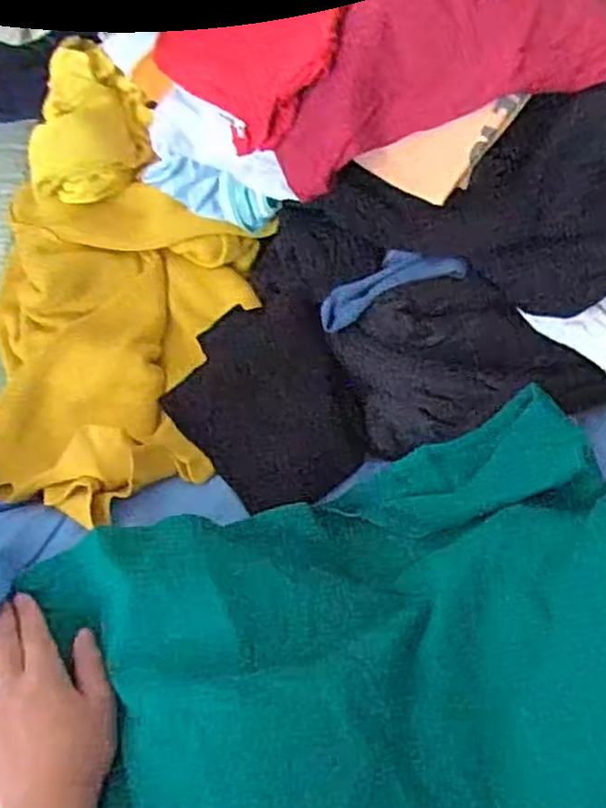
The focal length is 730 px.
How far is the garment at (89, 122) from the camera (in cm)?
76.7
